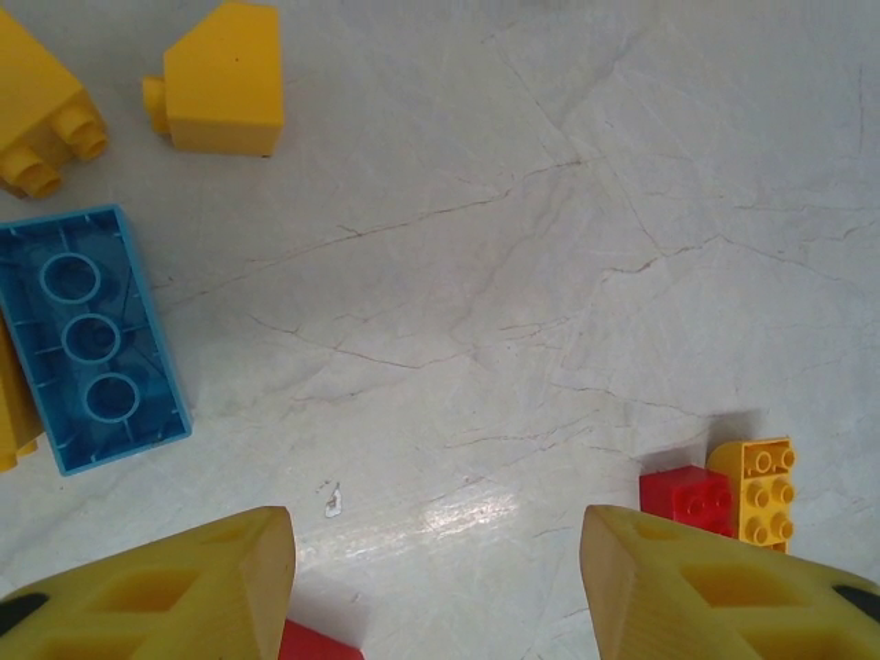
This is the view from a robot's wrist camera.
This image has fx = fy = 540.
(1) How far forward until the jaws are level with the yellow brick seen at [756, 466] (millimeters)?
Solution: approximately 113 mm
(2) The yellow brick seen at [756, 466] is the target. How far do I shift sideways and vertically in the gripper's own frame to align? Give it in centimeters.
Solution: 13.9 cm to the right / 8.0 cm down
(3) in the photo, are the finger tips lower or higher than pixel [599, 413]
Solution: lower
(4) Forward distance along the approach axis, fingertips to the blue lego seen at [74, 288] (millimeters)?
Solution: approximately 62 mm
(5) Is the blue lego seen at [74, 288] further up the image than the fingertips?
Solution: yes
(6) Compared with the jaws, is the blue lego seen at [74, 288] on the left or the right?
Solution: left
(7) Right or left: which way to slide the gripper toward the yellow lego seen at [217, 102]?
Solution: left
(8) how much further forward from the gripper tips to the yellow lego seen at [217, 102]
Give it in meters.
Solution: approximately 0.082 m
